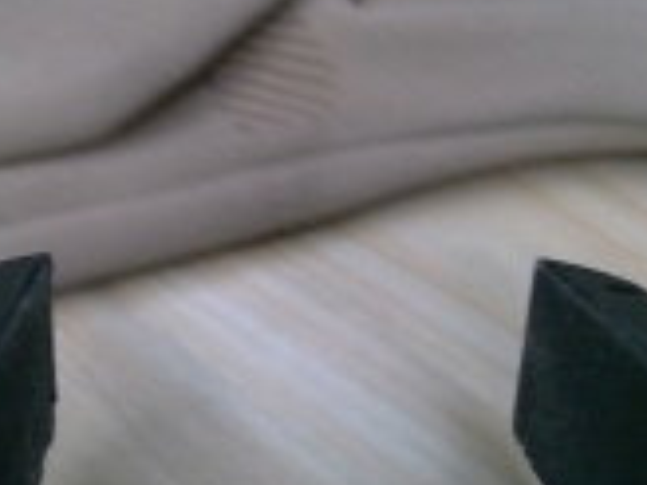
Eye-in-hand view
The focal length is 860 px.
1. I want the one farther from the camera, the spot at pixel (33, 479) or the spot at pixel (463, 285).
spot at pixel (463, 285)
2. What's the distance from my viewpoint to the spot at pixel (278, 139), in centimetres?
13.3
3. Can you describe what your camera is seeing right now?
A greyish-beige, soft-looking item with a curved edge and a patch of thin stripes lies on a pale wood-grain surface, with two dark gripper fingers at the sides.
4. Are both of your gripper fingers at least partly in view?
Yes, both are.
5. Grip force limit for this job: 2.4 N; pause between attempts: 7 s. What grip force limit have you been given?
2.4 N
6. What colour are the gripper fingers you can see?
They are a very dark grey, almost black.
